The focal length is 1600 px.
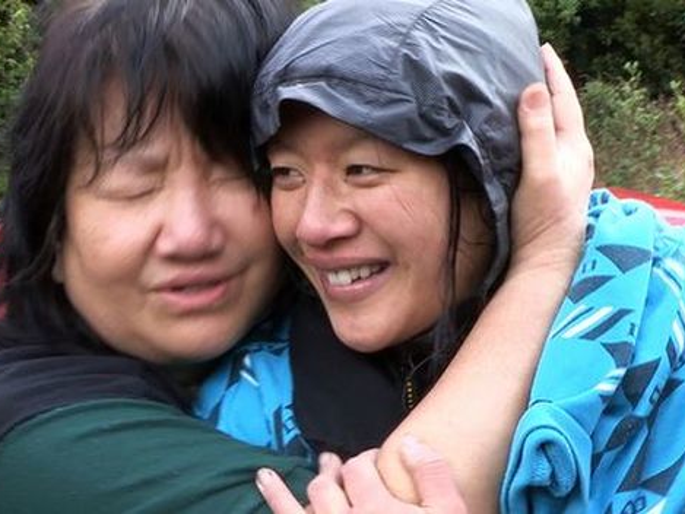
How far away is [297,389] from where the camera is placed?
81.3 inches

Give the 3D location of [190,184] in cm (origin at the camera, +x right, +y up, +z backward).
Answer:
(-19, 9, -204)

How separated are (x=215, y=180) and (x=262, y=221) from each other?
0.09 m

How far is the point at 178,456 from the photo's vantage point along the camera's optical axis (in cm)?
193

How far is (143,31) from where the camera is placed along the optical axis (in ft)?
6.63

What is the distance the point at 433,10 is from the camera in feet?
6.25

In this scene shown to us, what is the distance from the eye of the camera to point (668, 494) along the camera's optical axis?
1.82 meters

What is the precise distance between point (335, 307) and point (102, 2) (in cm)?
50

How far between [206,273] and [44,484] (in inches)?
13.7

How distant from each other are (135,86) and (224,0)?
7.1 inches

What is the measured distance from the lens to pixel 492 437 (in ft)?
6.09

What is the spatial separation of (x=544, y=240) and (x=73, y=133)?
0.61 meters

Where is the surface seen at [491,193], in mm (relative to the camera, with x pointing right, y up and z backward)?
(180, 77, -1940)

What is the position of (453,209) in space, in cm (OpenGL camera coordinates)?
(13, 6, -194)

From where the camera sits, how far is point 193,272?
6.79ft

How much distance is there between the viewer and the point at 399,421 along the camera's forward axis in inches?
81.2

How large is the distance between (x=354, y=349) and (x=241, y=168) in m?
0.27

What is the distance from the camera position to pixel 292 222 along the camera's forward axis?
1997 mm
